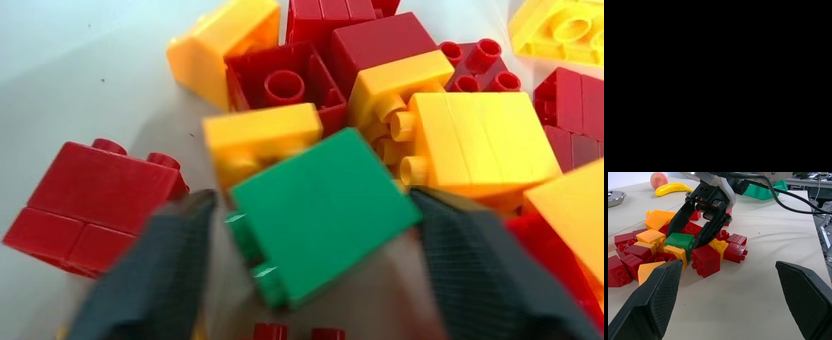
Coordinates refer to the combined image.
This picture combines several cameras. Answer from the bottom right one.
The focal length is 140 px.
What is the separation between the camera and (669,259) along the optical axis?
20.2 cm

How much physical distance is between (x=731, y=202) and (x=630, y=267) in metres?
0.172

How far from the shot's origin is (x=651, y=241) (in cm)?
21.6

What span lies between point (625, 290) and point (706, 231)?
0.136 m

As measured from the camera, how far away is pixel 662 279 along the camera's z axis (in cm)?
6.8

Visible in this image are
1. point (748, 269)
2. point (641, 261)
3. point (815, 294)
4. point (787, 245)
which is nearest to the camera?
point (815, 294)

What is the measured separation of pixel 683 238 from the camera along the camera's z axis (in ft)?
0.719

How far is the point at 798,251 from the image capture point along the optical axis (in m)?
0.262

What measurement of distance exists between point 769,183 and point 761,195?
0.336m

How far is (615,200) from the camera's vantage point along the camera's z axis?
1.428ft

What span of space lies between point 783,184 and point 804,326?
0.622 metres

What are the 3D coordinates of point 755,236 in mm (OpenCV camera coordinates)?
(78, -41, 300)

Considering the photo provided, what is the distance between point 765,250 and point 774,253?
1.5 centimetres

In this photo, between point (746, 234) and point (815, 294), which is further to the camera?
point (746, 234)

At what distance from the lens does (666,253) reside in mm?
202

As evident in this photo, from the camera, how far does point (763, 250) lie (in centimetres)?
26.1

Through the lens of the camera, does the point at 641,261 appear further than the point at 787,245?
No

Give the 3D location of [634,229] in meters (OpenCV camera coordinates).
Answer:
(-0.194, -0.059, 0.311)

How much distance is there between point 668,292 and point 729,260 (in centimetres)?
16.5

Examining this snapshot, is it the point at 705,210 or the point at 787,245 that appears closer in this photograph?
the point at 705,210

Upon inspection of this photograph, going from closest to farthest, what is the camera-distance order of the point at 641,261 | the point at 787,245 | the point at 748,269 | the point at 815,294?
the point at 815,294, the point at 641,261, the point at 748,269, the point at 787,245

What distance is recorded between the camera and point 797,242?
0.941ft

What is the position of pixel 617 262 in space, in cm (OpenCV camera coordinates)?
(-13.3, 0.9, 17.7)
